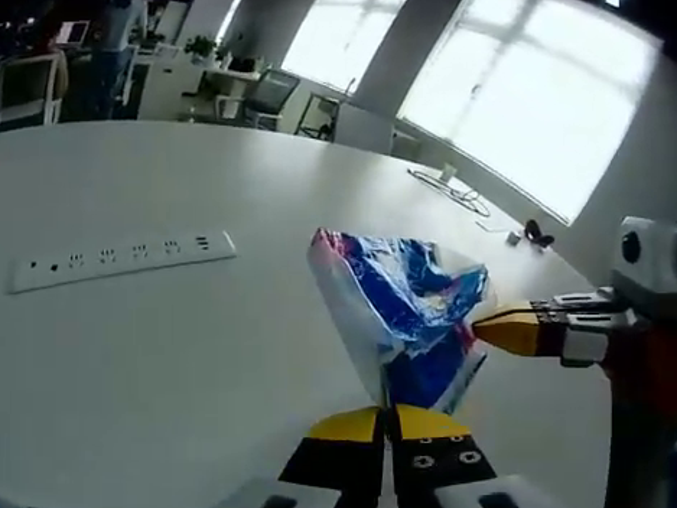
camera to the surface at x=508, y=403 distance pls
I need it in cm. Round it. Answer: 31 centimeters
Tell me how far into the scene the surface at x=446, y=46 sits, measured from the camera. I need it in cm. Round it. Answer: 220 centimeters
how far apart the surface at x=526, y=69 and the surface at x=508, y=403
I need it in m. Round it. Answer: 2.53 meters
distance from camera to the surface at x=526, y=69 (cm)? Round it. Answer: 175 centimeters
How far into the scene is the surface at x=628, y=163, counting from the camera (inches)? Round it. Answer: 50 inches
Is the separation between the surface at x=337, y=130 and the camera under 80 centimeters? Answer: No
